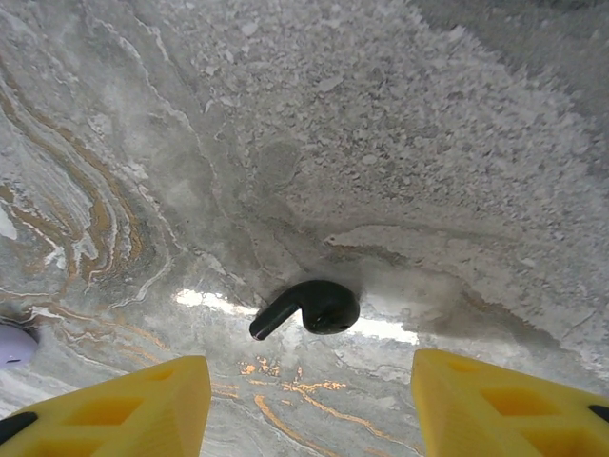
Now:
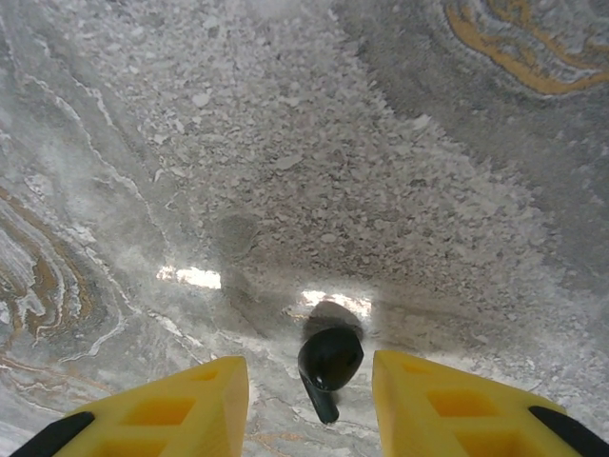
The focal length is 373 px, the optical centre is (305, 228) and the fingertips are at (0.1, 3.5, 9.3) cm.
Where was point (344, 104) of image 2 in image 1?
[382, 22]
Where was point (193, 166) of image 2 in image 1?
[241, 94]
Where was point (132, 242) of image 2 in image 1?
[182, 176]
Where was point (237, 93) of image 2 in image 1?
[282, 20]
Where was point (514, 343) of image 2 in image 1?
[563, 265]
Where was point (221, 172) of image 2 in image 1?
[267, 99]
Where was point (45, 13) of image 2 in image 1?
out of view
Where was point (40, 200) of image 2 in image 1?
[100, 139]
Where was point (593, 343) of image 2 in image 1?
out of view
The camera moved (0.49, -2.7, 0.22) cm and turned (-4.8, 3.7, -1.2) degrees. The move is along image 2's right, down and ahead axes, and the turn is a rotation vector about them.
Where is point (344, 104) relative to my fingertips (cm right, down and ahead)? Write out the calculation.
In image 1: (382, 22)
Lens distortion: small
Corrected for the turn = (382, 22) rotated by (4.8, -3.7, 1.2) degrees = (365, -17)
Parallax in y = -17 - 104 = -121 px
Pixels from centre = -17 - 228 = -245 px
Depth = (focal length * move down - pixels from centre * move ahead) / parallax = (373 * (-2.7) - (-245) * 0.22) / (-121) = (-1007.1 - (-53.9)) / (-121) = -953.2 / (-121) = 7.9 cm
Right of the camera = (x - centre x) * depth / focal length = (344 - 305) * 7.9 / 373 = 0.8 cm
Down from the camera = (y - centre y) * depth / focal length = (104 - 228) * 7.9 / 373 = -2.6 cm
From the fingertips = (right, down, depth) - fingertips = (0.8, -2.6, 7.9) - (0.1, 3.5, 9.3) = (0.7, -6.1, -1.4) cm
Is that point where the fingertips would close? no
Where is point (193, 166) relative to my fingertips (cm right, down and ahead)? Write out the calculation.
In image 1: (241, 94)
Lens distortion: small
Corrected for the turn = (241, 94) rotated by (4.8, -3.7, 1.2) degrees = (216, 54)
Parallax in y = 54 - 166 = -112 px
Pixels from centre = 54 - 228 = -174 px
Depth = (focal length * move down - pixels from centre * move ahead) / parallax = (373 * (-2.7) - (-174) * 0.22) / (-112) = (-1007.1 - (-38.28)) / (-112) = -968.82 / (-112) = 8.7 cm
Right of the camera = (x - centre x) * depth / focal length = (193 - 305) * 8.7 / 373 = -2.6 cm
Down from the camera = (y - centre y) * depth / focal length = (166 - 228) * 8.7 / 373 = -1.4 cm
From the fingertips = (right, down, depth) - fingertips = (-2.6, -1.4, 8.7) - (0.1, 3.5, 9.3) = (-2.7, -4.9, -0.6) cm
Is that point where the fingertips would close? no
